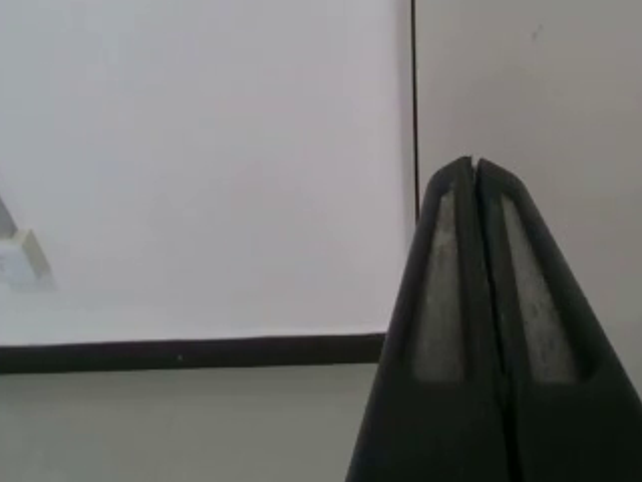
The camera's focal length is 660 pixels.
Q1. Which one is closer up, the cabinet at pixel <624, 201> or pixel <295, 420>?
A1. The cabinet at pixel <624, 201>

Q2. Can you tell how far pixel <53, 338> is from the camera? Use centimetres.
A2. About 104.7 cm

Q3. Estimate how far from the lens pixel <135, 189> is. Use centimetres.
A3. About 84.3 cm

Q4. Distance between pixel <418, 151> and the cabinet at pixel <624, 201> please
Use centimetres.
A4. About 16.8 cm

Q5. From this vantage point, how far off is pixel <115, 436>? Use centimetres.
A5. About 100.9 cm

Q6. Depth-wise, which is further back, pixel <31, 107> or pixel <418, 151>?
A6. Pixel <31, 107>

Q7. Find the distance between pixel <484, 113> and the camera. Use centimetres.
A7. About 42.5 cm

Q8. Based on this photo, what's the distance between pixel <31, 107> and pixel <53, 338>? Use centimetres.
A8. About 40.4 cm

